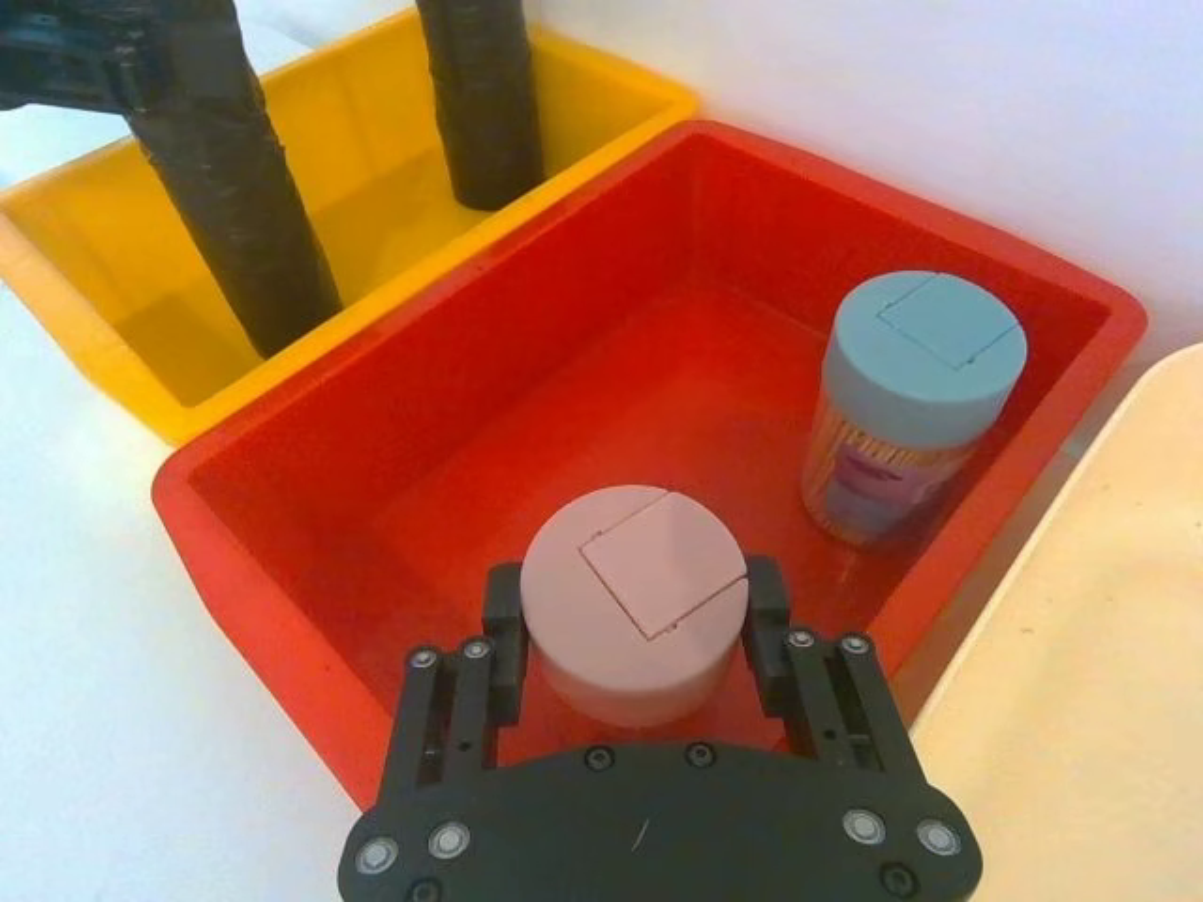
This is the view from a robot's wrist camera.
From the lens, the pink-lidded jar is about 0.155 meters away.
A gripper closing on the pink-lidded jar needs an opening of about 0.048 meters.
